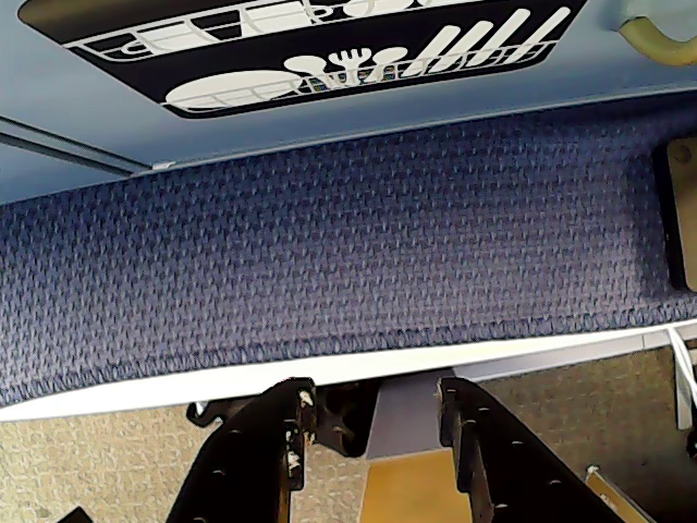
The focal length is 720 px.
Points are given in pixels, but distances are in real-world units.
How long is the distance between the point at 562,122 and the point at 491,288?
66mm

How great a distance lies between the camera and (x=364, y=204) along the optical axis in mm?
259

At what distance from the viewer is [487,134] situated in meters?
0.257

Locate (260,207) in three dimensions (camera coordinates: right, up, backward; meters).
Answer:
(-0.041, 0.018, -0.260)

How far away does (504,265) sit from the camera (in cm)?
26.1

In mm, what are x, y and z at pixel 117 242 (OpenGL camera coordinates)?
(-95, 6, -262)

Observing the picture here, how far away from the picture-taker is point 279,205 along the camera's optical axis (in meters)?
0.260

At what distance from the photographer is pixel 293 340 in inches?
10.51

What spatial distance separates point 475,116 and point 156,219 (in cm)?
12.2

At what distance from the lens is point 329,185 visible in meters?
0.259

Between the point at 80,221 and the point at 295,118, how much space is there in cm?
9.7

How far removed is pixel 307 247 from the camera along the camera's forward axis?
0.261 meters

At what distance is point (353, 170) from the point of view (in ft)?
0.847

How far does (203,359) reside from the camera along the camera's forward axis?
0.877 feet

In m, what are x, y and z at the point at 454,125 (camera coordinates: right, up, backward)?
(0.030, 0.048, -0.258)

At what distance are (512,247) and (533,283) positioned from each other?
0.016 m

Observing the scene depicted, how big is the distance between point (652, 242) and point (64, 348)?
0.742 ft

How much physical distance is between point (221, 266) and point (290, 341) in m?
0.038
